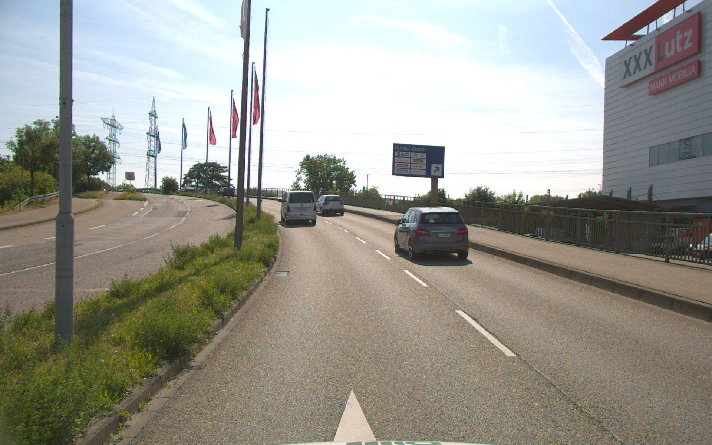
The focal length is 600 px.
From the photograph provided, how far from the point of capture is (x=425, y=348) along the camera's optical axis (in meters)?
6.87

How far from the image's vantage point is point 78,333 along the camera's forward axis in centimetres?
583

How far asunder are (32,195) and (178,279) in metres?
43.3

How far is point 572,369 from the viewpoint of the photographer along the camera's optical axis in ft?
19.8

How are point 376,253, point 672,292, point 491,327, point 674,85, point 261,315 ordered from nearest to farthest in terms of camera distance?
point 491,327, point 261,315, point 672,292, point 376,253, point 674,85

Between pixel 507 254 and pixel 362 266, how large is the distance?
4835 mm

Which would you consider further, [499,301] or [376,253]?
[376,253]

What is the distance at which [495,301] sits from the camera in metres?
10.5

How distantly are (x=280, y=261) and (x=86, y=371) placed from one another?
13627mm

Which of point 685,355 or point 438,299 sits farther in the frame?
point 438,299

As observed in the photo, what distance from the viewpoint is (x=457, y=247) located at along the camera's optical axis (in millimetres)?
17114

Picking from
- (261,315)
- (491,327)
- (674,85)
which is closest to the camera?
(491,327)

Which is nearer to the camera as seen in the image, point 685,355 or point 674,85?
point 685,355

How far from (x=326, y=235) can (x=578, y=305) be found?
1939 centimetres

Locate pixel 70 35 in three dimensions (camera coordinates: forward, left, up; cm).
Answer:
(568, 277, 166)

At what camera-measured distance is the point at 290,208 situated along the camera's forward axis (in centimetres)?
3496

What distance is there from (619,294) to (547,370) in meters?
5.99

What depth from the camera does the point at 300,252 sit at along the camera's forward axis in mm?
20846

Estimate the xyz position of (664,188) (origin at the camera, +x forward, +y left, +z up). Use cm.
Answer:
(7505, -3790, 358)

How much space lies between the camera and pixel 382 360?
6.38m

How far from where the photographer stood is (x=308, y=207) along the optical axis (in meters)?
35.2

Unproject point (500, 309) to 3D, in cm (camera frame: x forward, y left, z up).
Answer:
(974, -225, -140)

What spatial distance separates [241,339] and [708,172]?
71.6m
